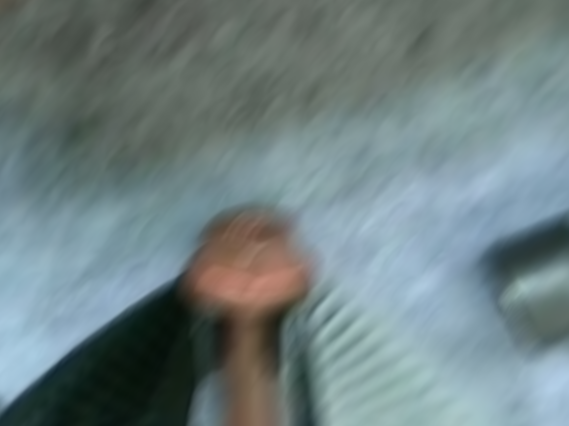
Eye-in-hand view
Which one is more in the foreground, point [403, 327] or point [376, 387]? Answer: The closer one is point [376, 387].
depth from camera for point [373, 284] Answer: I'd say 4.7in.
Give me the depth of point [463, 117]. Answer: Roughly 4.3in from the viewpoint.
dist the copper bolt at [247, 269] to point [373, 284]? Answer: I get 1.1in.
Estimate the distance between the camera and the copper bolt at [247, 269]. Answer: That's 4.0in.
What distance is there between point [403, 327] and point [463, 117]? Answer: Approximately 1.4in.
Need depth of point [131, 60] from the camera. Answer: I'd estimate 4.2in.
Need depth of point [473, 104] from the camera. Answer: 4.3in from the camera.
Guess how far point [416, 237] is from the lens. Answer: The camera is 4.6in from point [416, 237].
